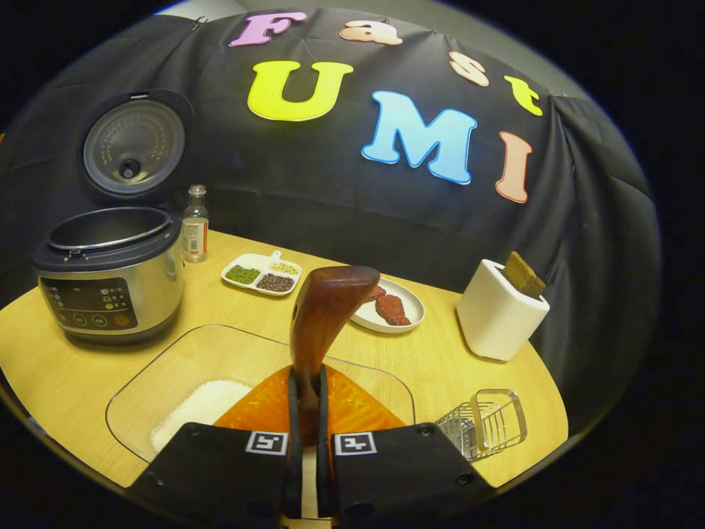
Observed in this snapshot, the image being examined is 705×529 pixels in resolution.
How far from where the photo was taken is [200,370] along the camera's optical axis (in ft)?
0.71

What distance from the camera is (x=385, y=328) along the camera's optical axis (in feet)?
1.32

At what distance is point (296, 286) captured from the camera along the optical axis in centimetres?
48.8

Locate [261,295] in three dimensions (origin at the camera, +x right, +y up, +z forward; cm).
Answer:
(-17.2, -6.9, 42.4)

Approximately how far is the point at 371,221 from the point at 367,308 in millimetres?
352

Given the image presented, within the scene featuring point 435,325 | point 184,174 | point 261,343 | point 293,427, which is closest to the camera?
point 293,427

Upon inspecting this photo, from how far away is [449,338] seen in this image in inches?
17.36

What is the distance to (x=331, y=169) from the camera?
0.65 meters

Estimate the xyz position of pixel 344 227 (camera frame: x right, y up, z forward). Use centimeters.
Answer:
(-2.2, 13.1, 72.7)

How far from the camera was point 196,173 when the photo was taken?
1.939ft

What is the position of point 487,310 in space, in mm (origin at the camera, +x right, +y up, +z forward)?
(274, -99, 404)

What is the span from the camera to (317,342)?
4.02 inches

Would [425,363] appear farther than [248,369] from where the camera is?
Yes

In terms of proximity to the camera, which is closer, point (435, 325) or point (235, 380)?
point (235, 380)

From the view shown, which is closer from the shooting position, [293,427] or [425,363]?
[293,427]

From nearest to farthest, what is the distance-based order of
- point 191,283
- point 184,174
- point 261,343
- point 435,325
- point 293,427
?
point 293,427, point 261,343, point 191,283, point 435,325, point 184,174

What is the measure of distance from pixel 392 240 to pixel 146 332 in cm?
70.0

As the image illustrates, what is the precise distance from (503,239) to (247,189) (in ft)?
3.02

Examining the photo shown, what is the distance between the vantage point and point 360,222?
0.72 metres

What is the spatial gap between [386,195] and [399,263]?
254 millimetres

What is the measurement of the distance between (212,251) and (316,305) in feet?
1.84

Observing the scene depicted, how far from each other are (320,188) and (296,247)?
226mm

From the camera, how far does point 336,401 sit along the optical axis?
9.6 centimetres
